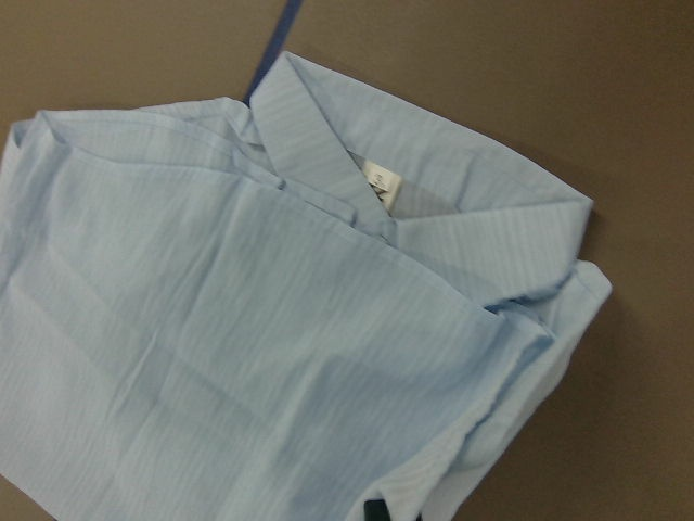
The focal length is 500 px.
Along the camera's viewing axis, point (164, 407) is 37 cm out.
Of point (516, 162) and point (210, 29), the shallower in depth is point (516, 162).
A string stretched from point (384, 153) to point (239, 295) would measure 14 cm.
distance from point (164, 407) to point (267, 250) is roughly 14 cm
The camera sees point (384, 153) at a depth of 30 cm.
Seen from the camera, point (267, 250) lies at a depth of 33 cm.
